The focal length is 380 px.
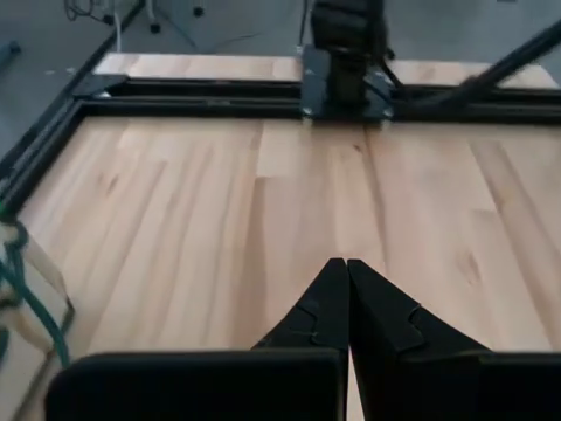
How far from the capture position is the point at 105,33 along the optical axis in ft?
8.96

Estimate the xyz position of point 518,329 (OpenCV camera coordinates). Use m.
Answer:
(0.210, 0.105, 0.314)

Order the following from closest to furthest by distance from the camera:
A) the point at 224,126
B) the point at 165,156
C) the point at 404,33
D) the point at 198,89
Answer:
the point at 165,156 < the point at 224,126 < the point at 198,89 < the point at 404,33

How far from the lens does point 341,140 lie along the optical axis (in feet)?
1.64

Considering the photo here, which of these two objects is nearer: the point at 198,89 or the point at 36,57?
the point at 198,89

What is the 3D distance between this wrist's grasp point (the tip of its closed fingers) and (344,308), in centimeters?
3.4

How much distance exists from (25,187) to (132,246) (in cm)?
15.6

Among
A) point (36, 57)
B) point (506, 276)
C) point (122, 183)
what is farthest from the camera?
point (36, 57)

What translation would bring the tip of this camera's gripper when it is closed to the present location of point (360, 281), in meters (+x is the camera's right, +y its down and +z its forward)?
(-0.001, -0.004, -0.021)

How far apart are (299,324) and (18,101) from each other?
2646 millimetres

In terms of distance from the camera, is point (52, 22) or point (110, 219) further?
point (52, 22)

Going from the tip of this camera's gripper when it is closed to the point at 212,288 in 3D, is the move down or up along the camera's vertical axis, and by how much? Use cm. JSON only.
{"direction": "down", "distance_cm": 5.2}

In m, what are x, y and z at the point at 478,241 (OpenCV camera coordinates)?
(0.208, 0.033, 0.380)

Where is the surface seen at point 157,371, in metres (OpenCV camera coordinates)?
(-0.011, 0.015, 0.036)

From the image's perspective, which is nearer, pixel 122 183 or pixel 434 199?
pixel 434 199

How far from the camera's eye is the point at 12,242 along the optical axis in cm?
25.6

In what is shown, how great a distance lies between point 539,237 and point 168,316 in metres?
0.38

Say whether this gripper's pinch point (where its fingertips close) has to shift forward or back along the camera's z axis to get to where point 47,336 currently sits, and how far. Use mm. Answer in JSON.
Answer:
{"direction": "forward", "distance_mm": 191}

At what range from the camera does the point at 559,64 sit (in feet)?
7.86

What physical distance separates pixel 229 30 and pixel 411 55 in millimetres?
1300

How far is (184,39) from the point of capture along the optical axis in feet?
8.68

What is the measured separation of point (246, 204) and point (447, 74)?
426 mm

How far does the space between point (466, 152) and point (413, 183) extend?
103 millimetres

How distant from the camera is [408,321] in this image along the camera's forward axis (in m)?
0.07

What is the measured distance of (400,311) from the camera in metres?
0.07

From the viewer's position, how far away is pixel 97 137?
1.703 ft

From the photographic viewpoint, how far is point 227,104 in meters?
0.53
